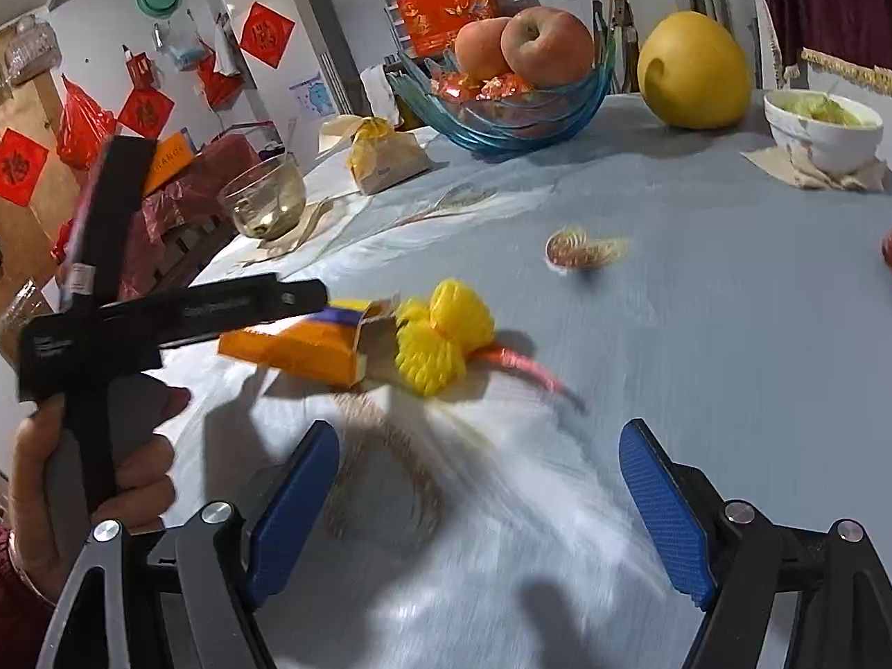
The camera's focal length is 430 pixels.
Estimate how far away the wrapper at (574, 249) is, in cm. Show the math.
True size ≈ 5.2 cm
Opposite edges: (545, 248), (625, 253)
Apparent size = sqrt((625 - 545)^2 + (253 - 248)^2) = 80 px
Distance = focal length * true size / apparent size = 430 * 5.2 / 80 = 27.9 cm
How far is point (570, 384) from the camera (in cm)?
19.0
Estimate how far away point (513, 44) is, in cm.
31.7
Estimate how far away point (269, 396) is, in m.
0.239
